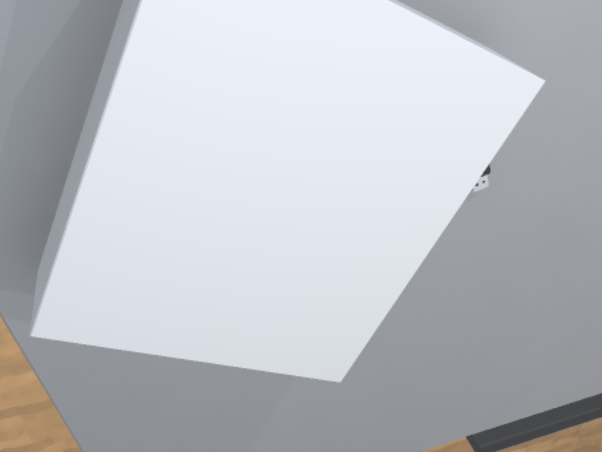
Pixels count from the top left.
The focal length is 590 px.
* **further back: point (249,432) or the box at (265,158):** Point (249,432).
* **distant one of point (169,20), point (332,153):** Point (332,153).
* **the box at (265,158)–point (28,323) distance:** 21 centimeters.
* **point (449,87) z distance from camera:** 31 centimeters.
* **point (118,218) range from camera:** 29 centimeters.
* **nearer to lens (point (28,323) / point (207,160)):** Point (207,160).
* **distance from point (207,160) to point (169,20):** 7 centimeters.
